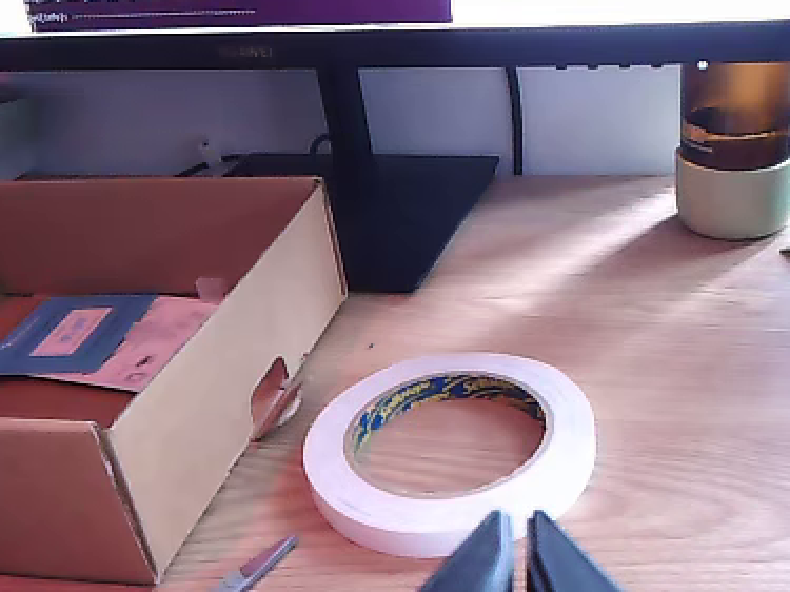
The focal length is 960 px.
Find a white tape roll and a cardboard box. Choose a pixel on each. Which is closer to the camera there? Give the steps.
White tape roll: at (388, 523), depth ~ 35.2 cm
Cardboard box: at (47, 477), depth ~ 31.8 cm
Depths: 31.8 < 35.2
Closer: cardboard box
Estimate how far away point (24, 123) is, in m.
0.69
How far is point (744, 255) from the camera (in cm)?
55.3
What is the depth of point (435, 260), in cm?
55.6
